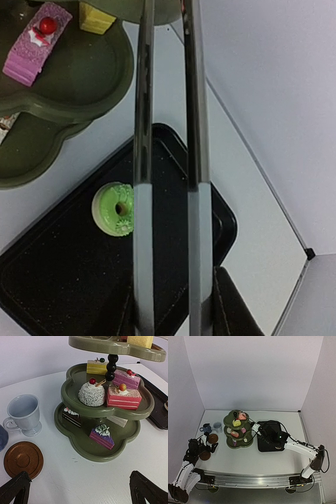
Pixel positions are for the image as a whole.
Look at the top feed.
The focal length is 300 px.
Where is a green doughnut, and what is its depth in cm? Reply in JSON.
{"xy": [113, 210], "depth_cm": 35.2}
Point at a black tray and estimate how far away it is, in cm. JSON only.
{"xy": [52, 277], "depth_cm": 30.4}
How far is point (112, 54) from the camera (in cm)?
28.7
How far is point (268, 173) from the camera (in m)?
0.650
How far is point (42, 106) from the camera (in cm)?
21.6
